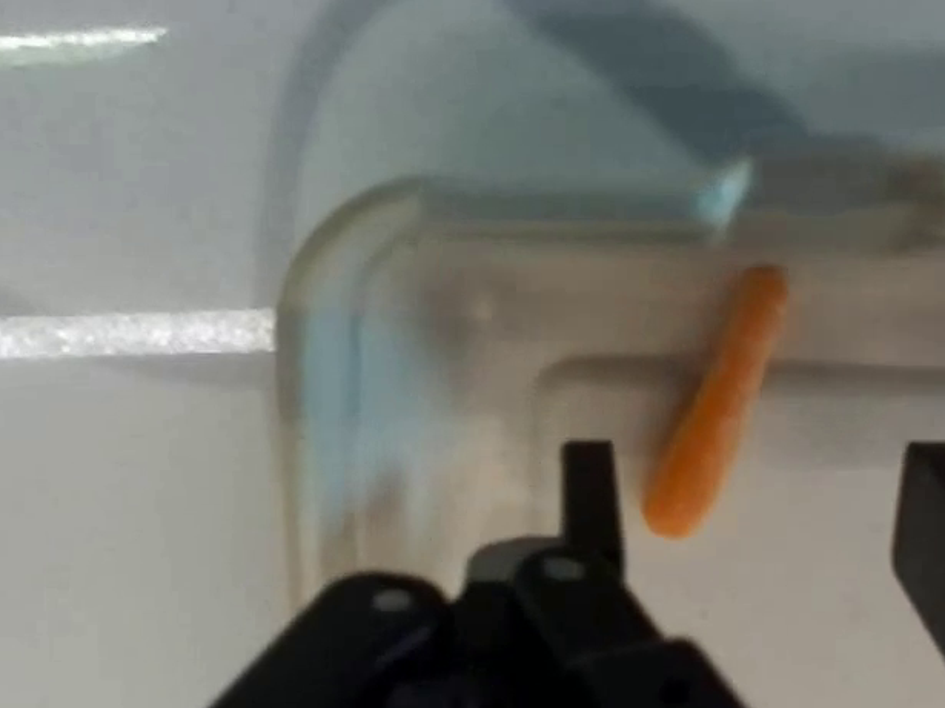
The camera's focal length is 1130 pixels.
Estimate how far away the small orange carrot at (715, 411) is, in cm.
18.0
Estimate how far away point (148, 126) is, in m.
0.17
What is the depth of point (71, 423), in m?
0.19
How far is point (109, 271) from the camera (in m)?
0.18
